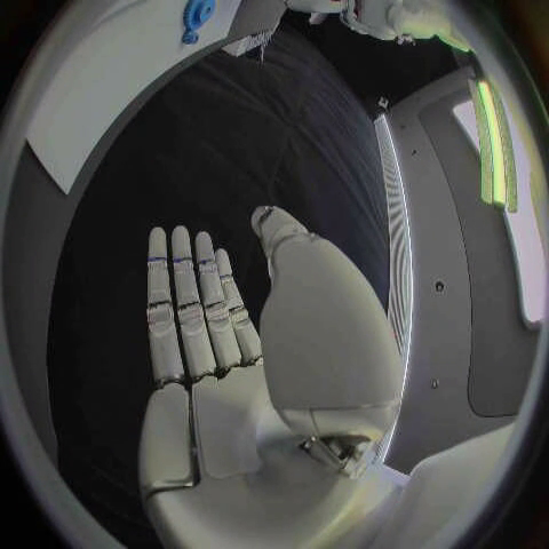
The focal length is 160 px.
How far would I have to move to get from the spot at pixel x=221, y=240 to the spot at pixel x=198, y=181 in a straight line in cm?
20.2 cm.
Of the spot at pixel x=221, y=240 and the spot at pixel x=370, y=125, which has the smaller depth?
The spot at pixel x=221, y=240.
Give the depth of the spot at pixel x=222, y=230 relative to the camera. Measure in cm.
53.2 cm.
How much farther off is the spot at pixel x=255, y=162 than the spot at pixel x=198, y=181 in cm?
13.3 cm.
